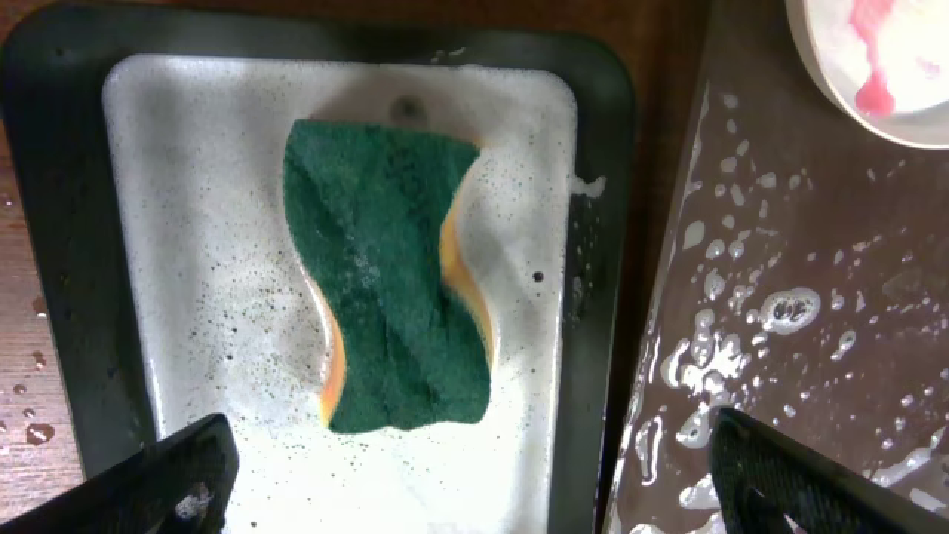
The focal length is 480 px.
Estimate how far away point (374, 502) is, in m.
0.227
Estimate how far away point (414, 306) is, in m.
0.180
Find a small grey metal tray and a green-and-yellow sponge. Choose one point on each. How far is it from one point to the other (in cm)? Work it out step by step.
Small grey metal tray: at (74, 89), depth ≈ 16.6 cm
Green-and-yellow sponge: at (395, 275), depth ≈ 17.4 cm
Gap in the image plane ≈ 12.8 cm
Depth gap = 17.4 - 16.6 = 0.8 cm
Total distance = √(gap in the image plane² + depth gap²) = √(12.8² + 0.8²) = 12.8 cm
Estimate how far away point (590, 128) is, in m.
0.203
